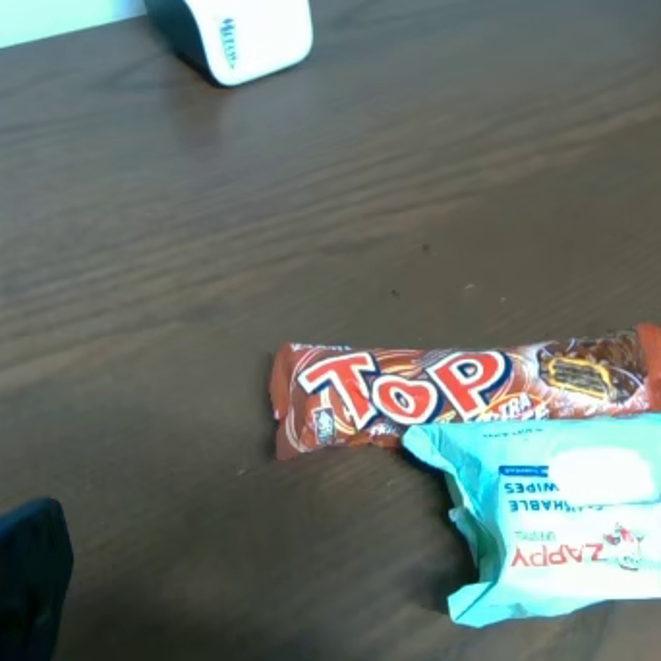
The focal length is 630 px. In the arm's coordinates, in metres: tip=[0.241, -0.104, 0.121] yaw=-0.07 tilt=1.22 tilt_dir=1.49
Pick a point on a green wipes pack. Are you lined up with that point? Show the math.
Green wipes pack: pixel (573, 488)
Where the gripper would land if lowered straight down: below the picture
Offset right in the picture ≈ 0.073 m
Offset up in the picture ≈ 0.062 m
Picture right, in the arm's axes = (cos(yaw), sin(yaw)) = (cos(-0.07), sin(-0.07)) = (0.998, -0.070)
Picture up, in the arm's axes = (-sin(yaw), cos(yaw)) = (0.070, 0.998)
Move = offset right × picture right + offset up × picture up = 0.073 × (0.998, -0.070) + 0.062 × (0.070, 0.998) = (0.077, 0.057) m
Target = tip + move = (0.241, -0.104) + (0.077, 0.057) = (0.318, -0.047) m
Length of the move = √(0.077² + 0.057²) = 0.096 m
Lined up (within 0.02 m)? 0.096 ≥ 0.02, so no
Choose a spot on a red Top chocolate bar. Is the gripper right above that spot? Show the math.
Red Top chocolate bar: pixel (348, 393)
Where the gripper would land if lowered straight down: below the picture
Offset right in the picture ≈ -0.003 m
Offset up in the picture ≈ 0.113 m
Picture right, in the arm's axes = (cos(yaw), sin(yaw)) = (cos(-0.07), sin(-0.07)) = (0.998, -0.070)
Picture up, in the arm's axes = (-sin(yaw), cos(yaw)) = (0.070, 0.998)
Move = offset right × picture right + offset up × picture up = -0.003 × (0.998, -0.070) + 0.113 × (0.070, 0.998) = (0.005, 0.113) m
Target = tip + move = (0.241, -0.104) + (0.005, 0.113) = (0.246, 0.009) m
Length of the move = √(0.005² + 0.113²) = 0.113 m
Lined up (within 0.02 m)? 0.113 ≥ 0.02, so no
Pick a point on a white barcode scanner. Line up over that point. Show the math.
White barcode scanner: pixel (229, 10)
Where the gripper would land if lowered straight down: below the picture
Offset right in the picture ≈ -0.087 m
Offset up in the picture ≈ 0.388 m
Picture right, in the arm's axes = (cos(yaw), sin(yaw)) = (cos(-0.07), sin(-0.07)) = (0.998, -0.070)
Picture up, in the arm's axes = (-sin(yaw), cos(yaw)) = (0.070, 0.998)
Move = offset right × picture right + offset up × picture up = -0.087 × (0.998, -0.070) + 0.388 × (0.070, 0.998) = (-0.060, 0.393) m
Target = tip + move = (0.241, -0.104) + (-0.060, 0.393) = (0.181, 0.289) m
Length of the move = √((-0.060)² + 0.393²) = 0.398 m
Already lined up (within 0.02 m)? 0.398 ≥ 0.02, so no
